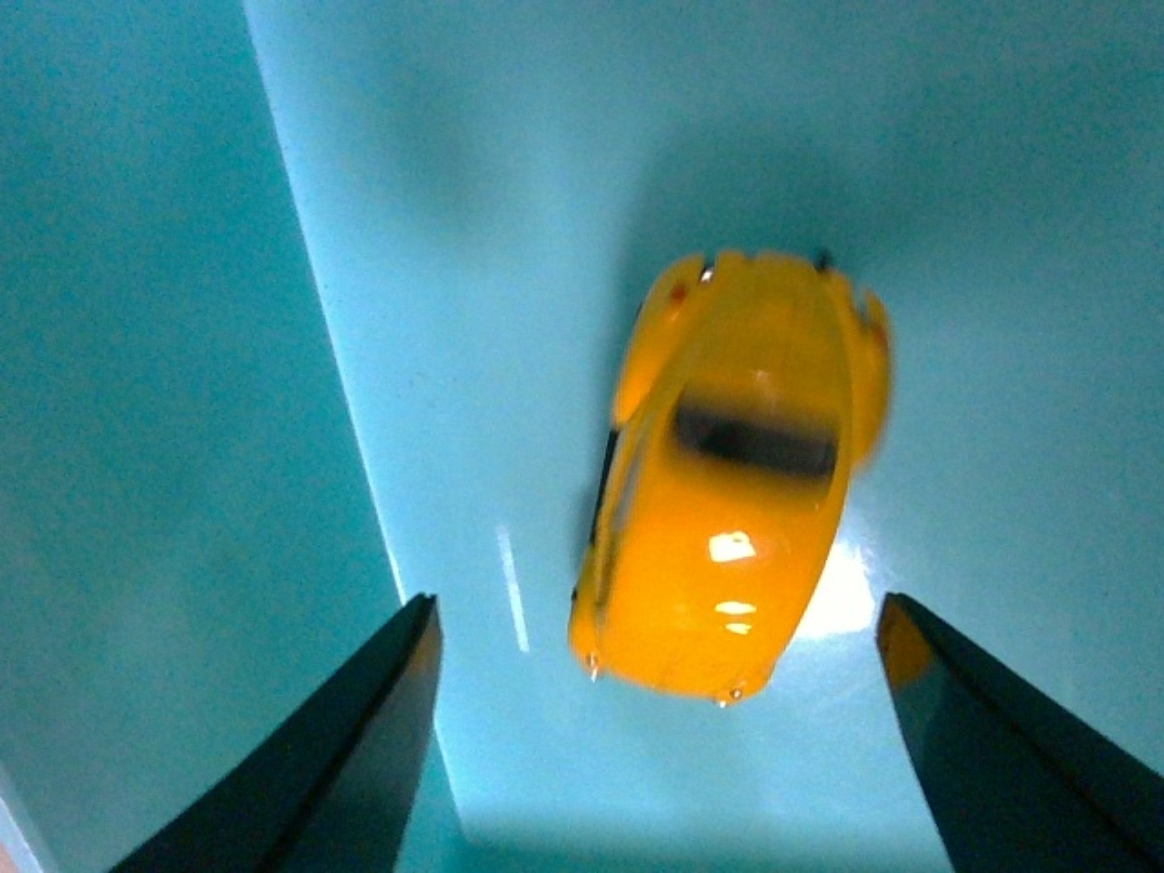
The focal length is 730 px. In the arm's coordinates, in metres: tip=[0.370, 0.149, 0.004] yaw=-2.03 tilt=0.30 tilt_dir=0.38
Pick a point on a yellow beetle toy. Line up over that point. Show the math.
Yellow beetle toy: pixel (732, 477)
Spot straight below the gripper: (657, 552)
Offset right in the picture: about 0.010 m
Offset up in the picture: about 0.013 m
Picture right, in the arm's axes = (cos(yaw), sin(yaw)) = (cos(-2.03), sin(-2.03)) = (-0.443, -0.896)
Picture up, in the arm's axes = (-sin(yaw), cos(yaw)) = (0.896, -0.443)
Move = offset right * picture right + offset up * picture up = 0.010 * (-0.443, -0.896) + 0.013 * (0.896, -0.443) = (0.007, -0.015) m
Target = tip + move = (0.370, 0.149) + (0.007, -0.015) = (0.377, 0.134) m
Distance to move = sqrt(0.007^2 + (-0.015)^2) = 0.017 m
Lined up before the move (within 0.02 m)? 0.017 < 0.02, so yes
